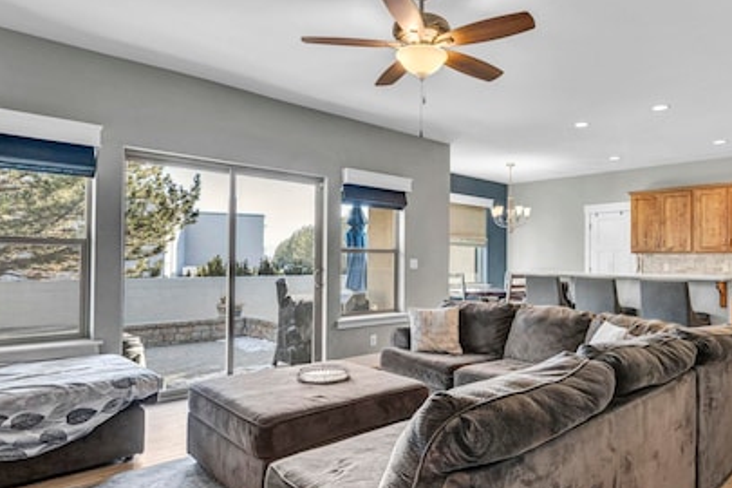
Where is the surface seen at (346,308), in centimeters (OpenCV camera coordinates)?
(-17, 68, 549)

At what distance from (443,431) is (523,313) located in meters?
2.89

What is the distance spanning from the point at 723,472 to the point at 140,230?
4.32m

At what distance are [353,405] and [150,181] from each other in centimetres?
275

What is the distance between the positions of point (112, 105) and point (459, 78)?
261 cm

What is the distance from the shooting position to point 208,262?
470 centimetres

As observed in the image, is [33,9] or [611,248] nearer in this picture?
[33,9]

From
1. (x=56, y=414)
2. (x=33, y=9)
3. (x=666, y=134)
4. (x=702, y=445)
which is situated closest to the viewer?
(x=702, y=445)

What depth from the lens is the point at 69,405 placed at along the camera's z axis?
2.95 m

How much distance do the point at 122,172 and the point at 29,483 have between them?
2.18 meters

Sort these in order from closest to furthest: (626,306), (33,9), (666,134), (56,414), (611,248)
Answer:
(56,414) → (33,9) → (626,306) → (666,134) → (611,248)

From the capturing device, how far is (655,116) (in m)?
4.81

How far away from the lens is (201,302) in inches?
184

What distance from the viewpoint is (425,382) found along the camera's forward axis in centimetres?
371

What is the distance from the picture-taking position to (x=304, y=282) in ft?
17.1

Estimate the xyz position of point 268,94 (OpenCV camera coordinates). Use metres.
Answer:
(-0.82, -1.33, 4.85)

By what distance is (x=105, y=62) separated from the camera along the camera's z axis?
4134 mm

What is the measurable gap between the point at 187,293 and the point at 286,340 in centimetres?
103

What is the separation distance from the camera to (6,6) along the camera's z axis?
3453 mm

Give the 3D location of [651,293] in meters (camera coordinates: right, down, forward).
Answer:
(2.25, 0.39, 3.72)

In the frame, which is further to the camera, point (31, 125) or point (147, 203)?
point (147, 203)

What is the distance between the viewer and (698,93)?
4084 millimetres

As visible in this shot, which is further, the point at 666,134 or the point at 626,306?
the point at 666,134
